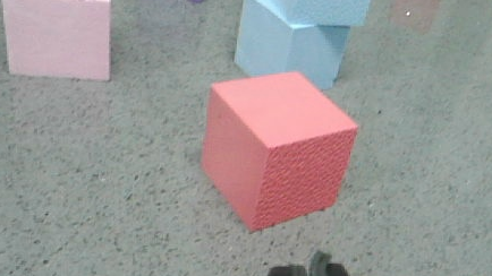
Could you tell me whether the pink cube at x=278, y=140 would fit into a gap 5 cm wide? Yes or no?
No
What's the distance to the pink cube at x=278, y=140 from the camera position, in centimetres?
27.9 cm
